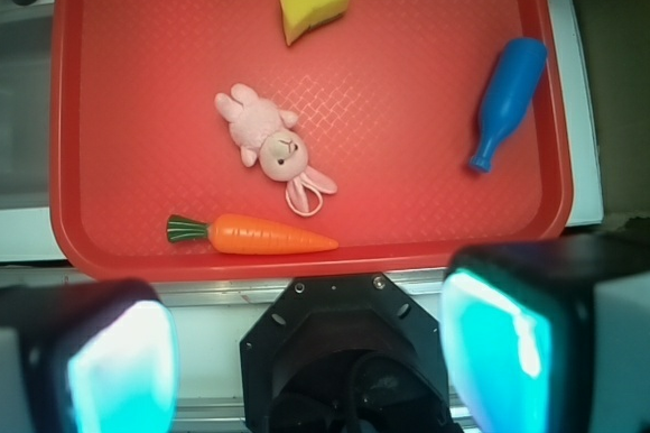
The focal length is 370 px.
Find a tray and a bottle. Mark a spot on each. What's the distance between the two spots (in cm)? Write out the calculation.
Tray: pixel (306, 260), depth ≈ 30.0 cm
Bottle: pixel (505, 101), depth ≈ 30.6 cm
Offset in the image plane ≈ 21.3 cm
Depth offset = 30.6 - 30.0 = 0.6 cm
Straight-line distance = √(offset in the image plane² + depth offset²) = √(21.3² + 0.6²) = 21.3 cm
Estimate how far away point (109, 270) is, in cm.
29.6
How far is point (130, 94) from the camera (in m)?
0.33
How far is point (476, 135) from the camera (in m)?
0.33
